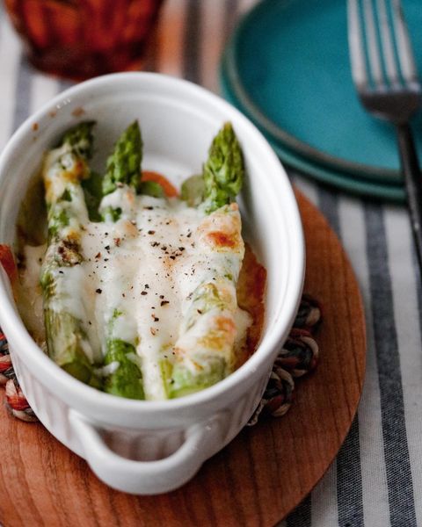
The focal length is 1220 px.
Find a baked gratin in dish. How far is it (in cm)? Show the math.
Position in the image: (138, 269)
Edge pixels: (61, 137), (209, 385)
Apparent size = sqrt((209 - 61)^2 + (385 - 137)^2) = 289 px
Physical size ≈ 10.4 cm
Distance = focal length * physical size / apparent size = 1220 * 10.4 / 289 = 43.9 cm
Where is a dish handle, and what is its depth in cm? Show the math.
Position in the image: (146, 469)
Edge pixels: (86, 458), (221, 444)
Apparent size = sqrt((221 - 86)^2 + (458 - 444)^2) = 136 px
Physical size ≈ 4.2 cm
Distance = focal length * physical size / apparent size = 1220 * 4.2 / 136 = 37.7 cm
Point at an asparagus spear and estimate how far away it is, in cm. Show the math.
Position in the image: (111, 213)
Edge pixels: (121, 395), (134, 121)
Apparent size = sqrt((134 - 121)^2 + (395 - 121)^2) = 274 px
Physical size ≈ 10.5 cm
Distance = focal length * physical size / apparent size = 1220 * 10.5 / 274 = 46.8 cm
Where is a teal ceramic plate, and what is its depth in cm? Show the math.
Position in the image: (320, 169)
Edge pixels: (221, 90), (403, 201)
Apparent size = sqrt((403 - 221)^2 + (201 - 90)^2) = 213 px
Physical size ≈ 9.6 cm
Distance = focal length * physical size / apparent size = 1220 * 9.6 / 213 = 55.0 cm
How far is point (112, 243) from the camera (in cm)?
44.6
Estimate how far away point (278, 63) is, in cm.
61.4
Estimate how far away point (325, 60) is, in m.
0.615
